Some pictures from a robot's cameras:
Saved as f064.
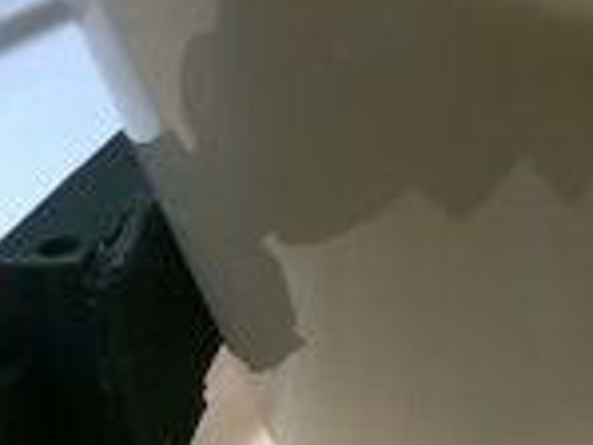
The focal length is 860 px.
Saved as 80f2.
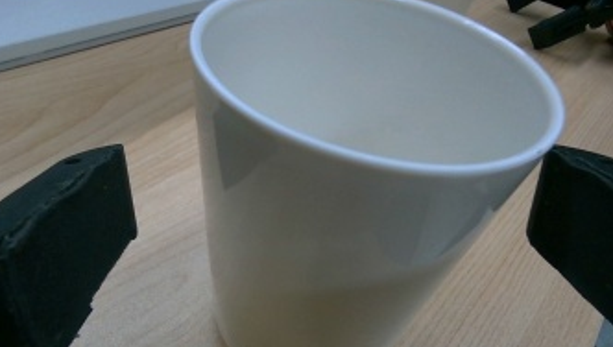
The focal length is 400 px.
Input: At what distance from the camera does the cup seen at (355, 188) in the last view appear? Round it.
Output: 2 in
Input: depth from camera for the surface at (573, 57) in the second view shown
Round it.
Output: 15 in
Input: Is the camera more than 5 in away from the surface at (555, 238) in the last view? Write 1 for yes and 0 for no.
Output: 0
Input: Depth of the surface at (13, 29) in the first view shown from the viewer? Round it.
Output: 13 in
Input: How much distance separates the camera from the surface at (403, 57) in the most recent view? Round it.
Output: 4 in
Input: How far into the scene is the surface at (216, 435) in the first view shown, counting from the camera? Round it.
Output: 9 in
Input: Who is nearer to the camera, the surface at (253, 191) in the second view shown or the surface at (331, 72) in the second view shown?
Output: the surface at (253, 191) in the second view shown
